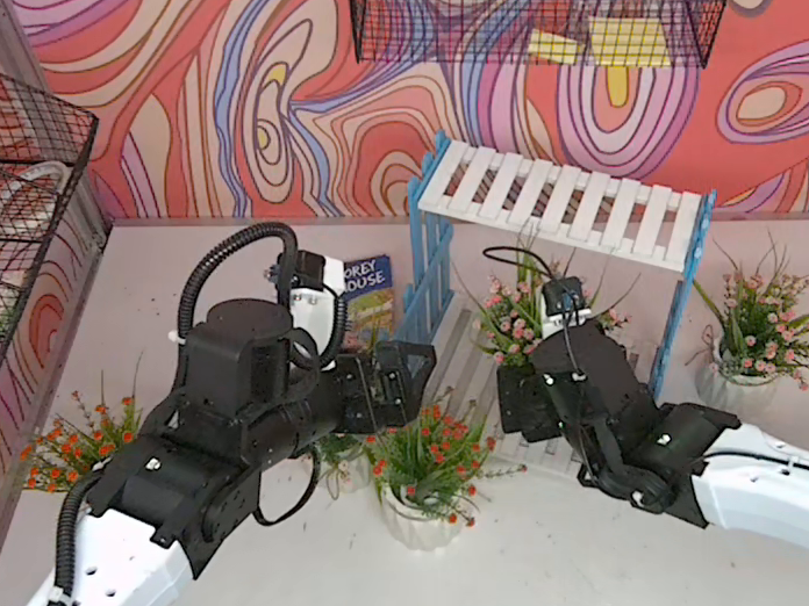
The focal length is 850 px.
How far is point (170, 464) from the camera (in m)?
0.53
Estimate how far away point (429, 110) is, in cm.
113.2
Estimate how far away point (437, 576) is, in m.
0.91
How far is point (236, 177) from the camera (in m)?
1.21
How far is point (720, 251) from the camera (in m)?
1.02
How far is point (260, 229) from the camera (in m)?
0.54
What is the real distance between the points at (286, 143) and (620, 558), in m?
0.69
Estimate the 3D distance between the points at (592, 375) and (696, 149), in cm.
65.9
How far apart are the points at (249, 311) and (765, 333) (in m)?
0.58
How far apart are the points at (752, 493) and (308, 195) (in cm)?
83.8
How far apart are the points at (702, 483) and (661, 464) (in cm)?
3.5
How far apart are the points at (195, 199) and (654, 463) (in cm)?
85.6
